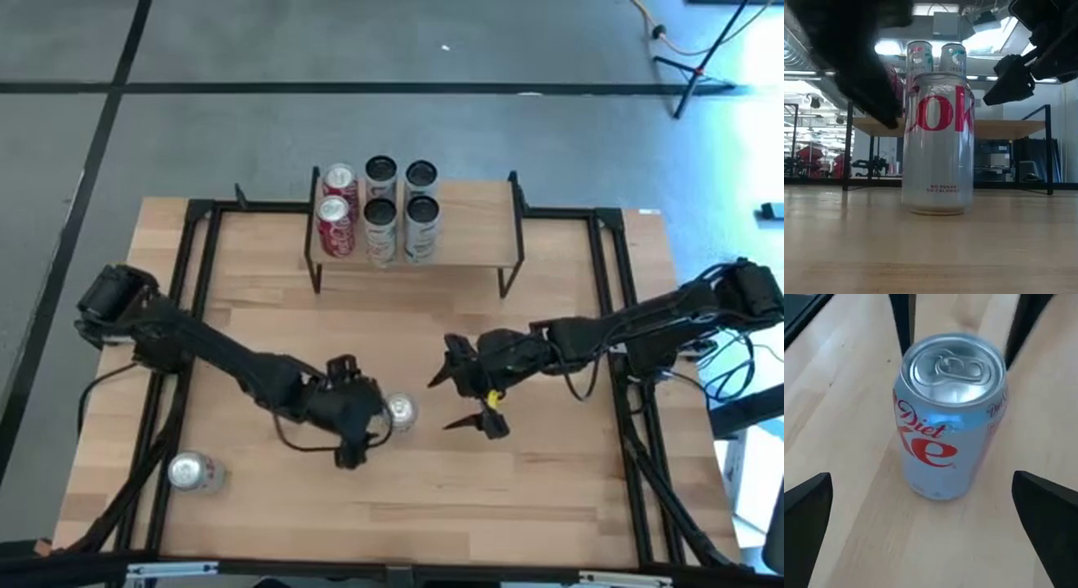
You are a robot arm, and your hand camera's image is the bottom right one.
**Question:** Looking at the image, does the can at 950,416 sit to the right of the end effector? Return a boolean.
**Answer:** True

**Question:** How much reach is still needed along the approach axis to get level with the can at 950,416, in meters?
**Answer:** ~0.030 m.

